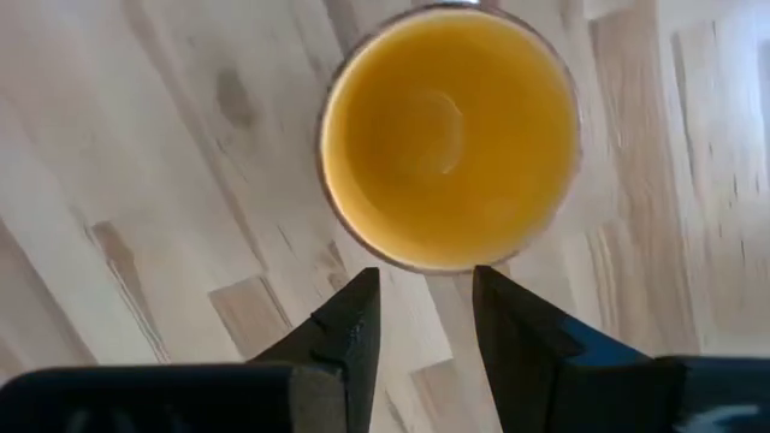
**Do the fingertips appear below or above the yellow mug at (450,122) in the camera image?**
Below.

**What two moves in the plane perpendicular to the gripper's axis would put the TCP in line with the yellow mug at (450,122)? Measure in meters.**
0.021 meters right / 0.030 meters up.

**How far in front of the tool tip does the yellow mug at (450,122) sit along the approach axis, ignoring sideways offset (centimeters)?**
Roughly 11.8 centimeters.

